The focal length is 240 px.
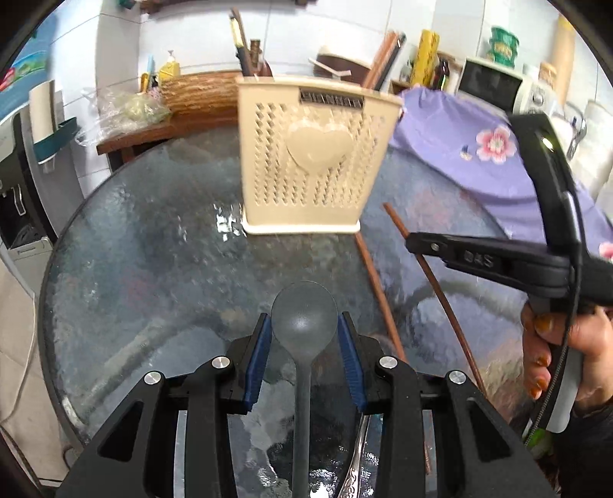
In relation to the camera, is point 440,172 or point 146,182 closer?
point 146,182

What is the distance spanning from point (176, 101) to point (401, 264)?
76.6cm

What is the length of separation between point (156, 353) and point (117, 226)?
7.55 inches

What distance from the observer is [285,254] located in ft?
0.766

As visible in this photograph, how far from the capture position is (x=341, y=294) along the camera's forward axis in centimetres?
20.9

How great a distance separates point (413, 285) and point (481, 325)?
9.7cm

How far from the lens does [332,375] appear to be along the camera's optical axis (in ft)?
0.516

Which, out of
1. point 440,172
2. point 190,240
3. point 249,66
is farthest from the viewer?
point 440,172

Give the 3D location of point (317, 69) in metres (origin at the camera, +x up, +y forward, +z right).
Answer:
(0.795, 0.758, 0.049)

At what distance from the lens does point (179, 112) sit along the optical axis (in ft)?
1.878

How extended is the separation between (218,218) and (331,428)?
0.243 metres

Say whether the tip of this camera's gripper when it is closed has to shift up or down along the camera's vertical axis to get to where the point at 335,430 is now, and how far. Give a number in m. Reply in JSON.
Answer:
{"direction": "down", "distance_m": 0.083}

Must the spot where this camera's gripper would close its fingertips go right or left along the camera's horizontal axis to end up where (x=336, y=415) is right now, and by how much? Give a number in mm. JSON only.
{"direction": "right", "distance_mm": 21}

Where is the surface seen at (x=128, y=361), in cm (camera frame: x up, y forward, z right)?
(-8.3, 13.3, -14.1)

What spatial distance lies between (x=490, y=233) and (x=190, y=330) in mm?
483

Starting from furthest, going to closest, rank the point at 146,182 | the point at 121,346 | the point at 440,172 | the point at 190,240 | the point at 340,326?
the point at 440,172, the point at 146,182, the point at 190,240, the point at 121,346, the point at 340,326

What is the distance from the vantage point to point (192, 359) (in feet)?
0.489

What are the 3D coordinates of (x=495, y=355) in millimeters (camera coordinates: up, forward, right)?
(-104, 172, 201)

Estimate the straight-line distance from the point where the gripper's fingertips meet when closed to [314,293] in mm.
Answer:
21

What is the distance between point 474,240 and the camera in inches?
4.17

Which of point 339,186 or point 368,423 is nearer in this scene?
point 368,423

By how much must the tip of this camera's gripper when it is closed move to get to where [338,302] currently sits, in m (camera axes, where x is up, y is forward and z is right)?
(-0.005, 0.072, 0.029)

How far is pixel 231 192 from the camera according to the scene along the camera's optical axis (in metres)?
0.302

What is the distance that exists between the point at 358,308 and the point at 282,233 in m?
0.113

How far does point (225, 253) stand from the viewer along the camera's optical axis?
0.741ft

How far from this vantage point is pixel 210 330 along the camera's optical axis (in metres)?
0.168

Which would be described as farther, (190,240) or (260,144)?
(190,240)
